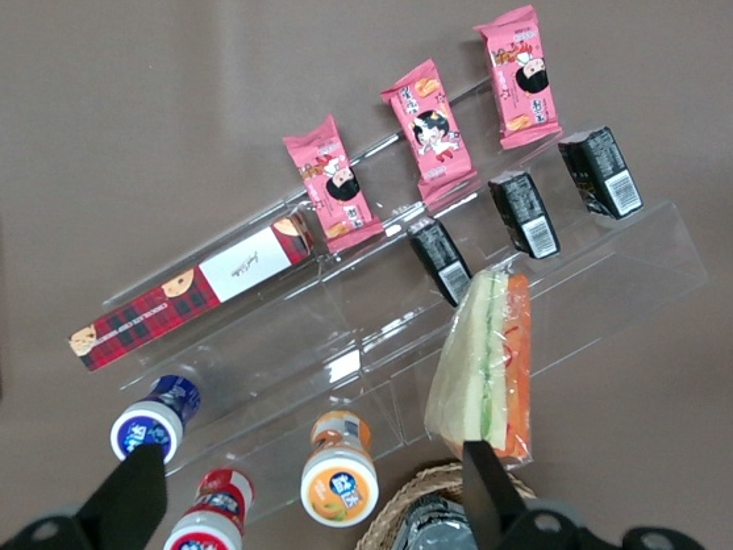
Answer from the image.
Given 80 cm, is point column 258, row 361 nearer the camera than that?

yes

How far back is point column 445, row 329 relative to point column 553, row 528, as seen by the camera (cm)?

47.6 cm

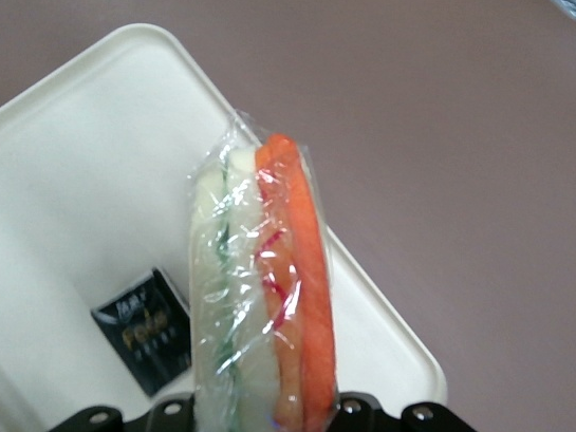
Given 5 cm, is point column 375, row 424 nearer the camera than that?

no

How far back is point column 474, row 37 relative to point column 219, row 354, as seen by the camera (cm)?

21.9 cm

